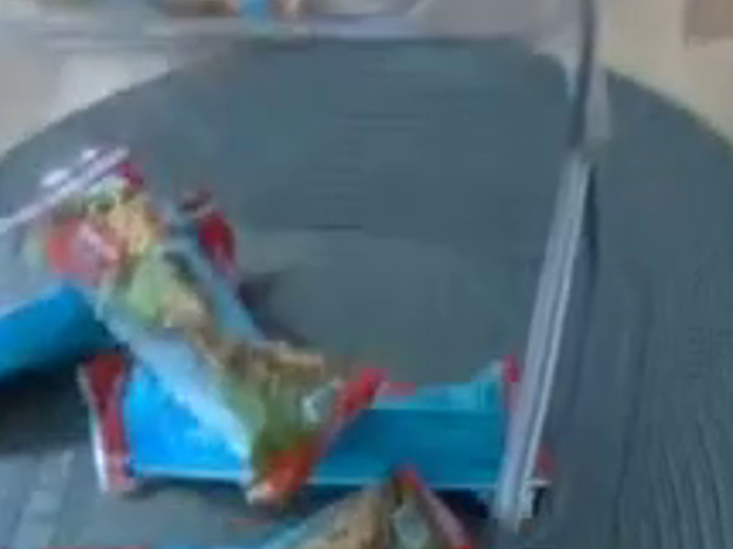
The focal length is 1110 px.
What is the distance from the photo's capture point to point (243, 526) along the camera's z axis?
12.26 inches

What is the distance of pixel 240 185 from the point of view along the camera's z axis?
0.379 metres

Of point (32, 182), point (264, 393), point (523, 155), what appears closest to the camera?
point (264, 393)

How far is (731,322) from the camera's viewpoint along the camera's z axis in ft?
0.936

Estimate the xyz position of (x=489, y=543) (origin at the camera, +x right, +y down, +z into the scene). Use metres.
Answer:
(0.031, 0.068, 0.276)

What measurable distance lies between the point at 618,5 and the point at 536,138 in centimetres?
5.5

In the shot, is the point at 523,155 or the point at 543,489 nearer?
the point at 543,489

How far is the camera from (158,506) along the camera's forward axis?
1.071 feet

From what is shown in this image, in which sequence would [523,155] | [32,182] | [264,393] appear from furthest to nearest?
[32,182], [523,155], [264,393]

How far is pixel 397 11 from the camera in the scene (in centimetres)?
39.3

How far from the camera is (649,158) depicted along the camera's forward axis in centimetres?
32.2

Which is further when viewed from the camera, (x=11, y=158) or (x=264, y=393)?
(x=11, y=158)

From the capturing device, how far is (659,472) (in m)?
0.272

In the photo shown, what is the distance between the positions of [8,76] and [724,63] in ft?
0.857

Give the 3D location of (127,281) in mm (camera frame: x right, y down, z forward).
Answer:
(-57, 3, 298)

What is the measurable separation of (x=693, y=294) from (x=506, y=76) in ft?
0.339

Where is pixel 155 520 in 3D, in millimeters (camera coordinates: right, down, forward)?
(-57, 69, 325)

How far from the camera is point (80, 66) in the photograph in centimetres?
43.8

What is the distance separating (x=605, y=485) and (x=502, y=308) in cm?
6.3

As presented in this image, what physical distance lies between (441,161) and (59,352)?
122 millimetres

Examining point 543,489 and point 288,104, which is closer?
point 543,489

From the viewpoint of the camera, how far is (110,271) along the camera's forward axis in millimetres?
304

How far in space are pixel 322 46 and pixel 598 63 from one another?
9.8cm
